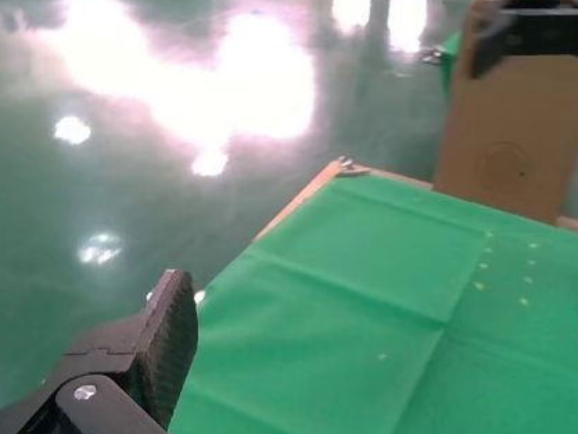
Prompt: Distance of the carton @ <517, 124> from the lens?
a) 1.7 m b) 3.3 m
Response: a

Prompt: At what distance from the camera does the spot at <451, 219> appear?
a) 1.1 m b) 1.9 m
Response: a

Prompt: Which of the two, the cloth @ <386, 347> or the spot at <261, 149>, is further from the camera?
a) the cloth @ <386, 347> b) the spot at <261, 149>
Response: b

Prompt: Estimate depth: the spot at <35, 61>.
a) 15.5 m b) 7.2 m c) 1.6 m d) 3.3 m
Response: d

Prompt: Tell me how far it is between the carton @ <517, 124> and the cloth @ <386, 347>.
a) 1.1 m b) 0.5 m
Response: a

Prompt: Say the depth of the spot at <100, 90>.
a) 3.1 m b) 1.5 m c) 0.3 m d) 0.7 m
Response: a

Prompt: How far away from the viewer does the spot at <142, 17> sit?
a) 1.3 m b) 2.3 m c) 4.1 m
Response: c

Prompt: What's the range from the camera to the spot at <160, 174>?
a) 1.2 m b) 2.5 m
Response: b

